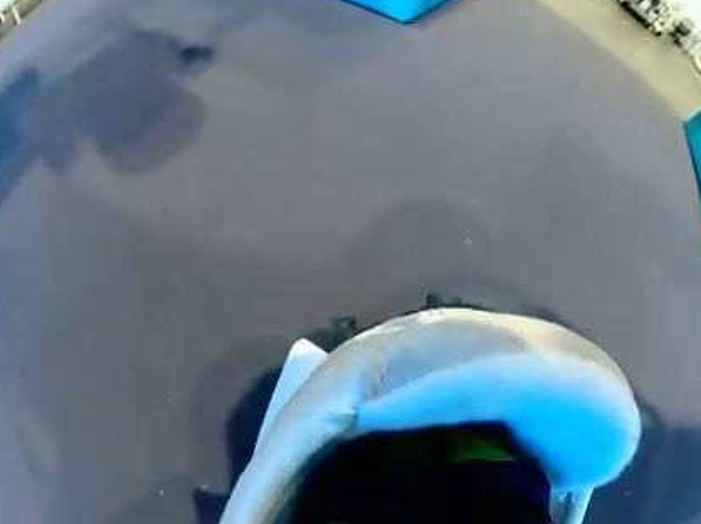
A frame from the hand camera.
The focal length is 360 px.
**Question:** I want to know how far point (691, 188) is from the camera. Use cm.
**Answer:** Depth: 28 centimetres.

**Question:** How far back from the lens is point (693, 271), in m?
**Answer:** Estimated at 0.22 metres.

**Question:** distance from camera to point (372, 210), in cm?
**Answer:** 18 centimetres from the camera.

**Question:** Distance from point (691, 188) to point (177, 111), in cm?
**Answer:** 54 centimetres

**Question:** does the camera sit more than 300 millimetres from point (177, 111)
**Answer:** No

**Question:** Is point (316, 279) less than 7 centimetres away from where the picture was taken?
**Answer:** No

